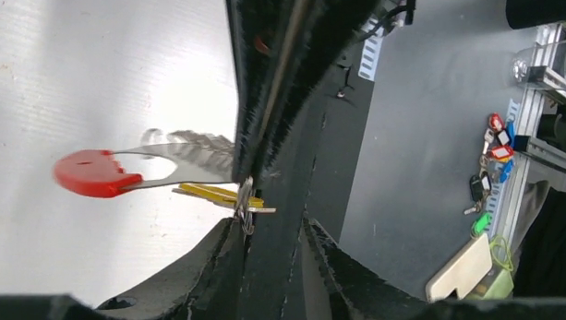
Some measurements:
Of the spot at column 168, row 198 and the table near column 424, row 147, which one is farther from the camera? Answer in a sentence.
Between the table near column 424, row 147 and the spot at column 168, row 198, the greater distance from the camera belongs to the table near column 424, row 147.
Can you estimate how far the spot at column 283, row 258 is from the table near column 424, row 147, in meters? Answer in a sentence.
Between the table near column 424, row 147 and the spot at column 283, row 258, the distance is 0.27 m.
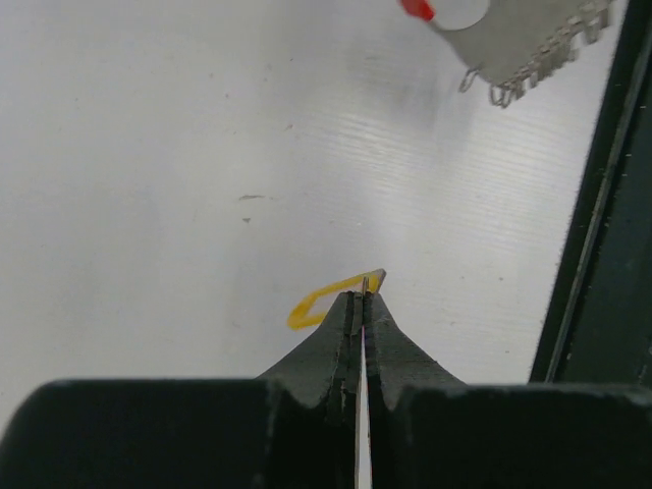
Can you estimate how far the spot at column 589, row 292 is from the spot at column 138, row 39, in meters? Answer in a sentence.
Between the spot at column 138, row 39 and the spot at column 589, row 292, the distance is 0.37 m.
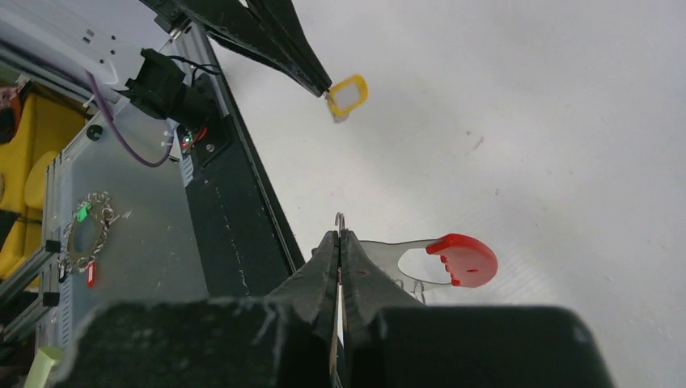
Can you estimate how far the spot at column 310, row 220 is from the key near column 348, row 96, in meters? Answer in a sentence.
Between the key near column 348, row 96 and the spot at column 310, row 220, the distance is 0.21 m.
